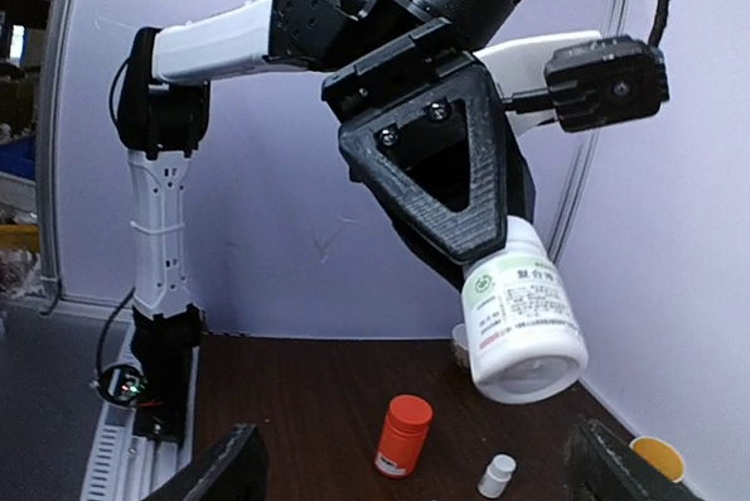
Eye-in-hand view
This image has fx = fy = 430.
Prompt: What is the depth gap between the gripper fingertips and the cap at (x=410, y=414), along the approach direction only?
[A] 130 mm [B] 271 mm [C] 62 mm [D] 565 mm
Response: [B] 271 mm

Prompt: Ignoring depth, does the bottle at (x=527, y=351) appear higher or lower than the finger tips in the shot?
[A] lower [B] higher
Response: [B] higher

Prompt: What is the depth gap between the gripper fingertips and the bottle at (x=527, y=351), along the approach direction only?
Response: 12 mm

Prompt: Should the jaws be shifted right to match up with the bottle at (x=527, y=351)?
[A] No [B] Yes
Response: [B] Yes

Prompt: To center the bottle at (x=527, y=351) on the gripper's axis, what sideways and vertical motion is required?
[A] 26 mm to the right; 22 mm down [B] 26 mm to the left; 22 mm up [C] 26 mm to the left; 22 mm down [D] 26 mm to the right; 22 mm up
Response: [D] 26 mm to the right; 22 mm up

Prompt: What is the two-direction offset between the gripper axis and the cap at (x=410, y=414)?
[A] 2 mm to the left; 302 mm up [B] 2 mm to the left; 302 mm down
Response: [B] 2 mm to the left; 302 mm down

